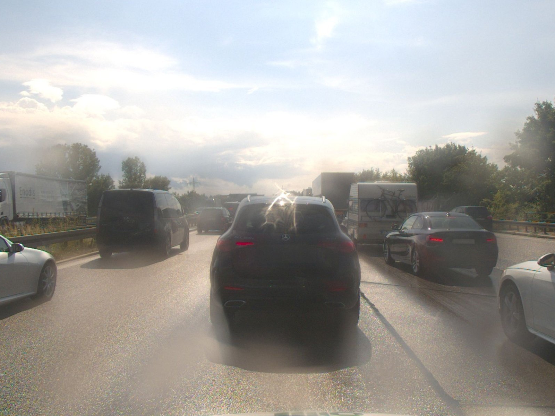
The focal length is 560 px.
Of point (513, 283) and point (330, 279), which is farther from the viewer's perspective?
point (513, 283)

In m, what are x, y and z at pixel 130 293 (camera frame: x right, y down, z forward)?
(-2.59, 1.44, 9.97)

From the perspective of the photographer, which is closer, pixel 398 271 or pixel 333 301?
pixel 333 301

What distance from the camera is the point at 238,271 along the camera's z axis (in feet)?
20.6

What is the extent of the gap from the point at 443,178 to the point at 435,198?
3.14m

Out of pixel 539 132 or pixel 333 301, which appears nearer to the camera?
pixel 333 301

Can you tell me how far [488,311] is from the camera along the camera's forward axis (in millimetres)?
8450

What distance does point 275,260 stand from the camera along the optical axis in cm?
633

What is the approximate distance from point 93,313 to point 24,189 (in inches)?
1365

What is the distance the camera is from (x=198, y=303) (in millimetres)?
8902

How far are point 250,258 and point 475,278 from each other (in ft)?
23.7

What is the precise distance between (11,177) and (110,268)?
27498mm

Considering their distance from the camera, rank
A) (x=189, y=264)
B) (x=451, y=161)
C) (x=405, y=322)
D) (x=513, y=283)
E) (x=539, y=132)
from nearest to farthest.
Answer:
(x=513, y=283) < (x=405, y=322) < (x=189, y=264) < (x=539, y=132) < (x=451, y=161)

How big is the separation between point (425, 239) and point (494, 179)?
49.5m

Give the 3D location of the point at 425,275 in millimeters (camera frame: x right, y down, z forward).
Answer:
(3342, 1462, 12598)

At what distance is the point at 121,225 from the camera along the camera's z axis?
51.2 feet

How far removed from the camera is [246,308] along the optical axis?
246 inches

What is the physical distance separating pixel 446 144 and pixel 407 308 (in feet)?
203

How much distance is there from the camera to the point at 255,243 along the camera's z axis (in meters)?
6.33

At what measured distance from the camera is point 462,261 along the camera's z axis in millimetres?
12009

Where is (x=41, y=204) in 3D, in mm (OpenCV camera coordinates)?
(-17418, -265, 41644)

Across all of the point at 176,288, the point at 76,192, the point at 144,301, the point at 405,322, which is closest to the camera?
the point at 405,322

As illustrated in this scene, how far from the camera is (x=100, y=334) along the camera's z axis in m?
6.78
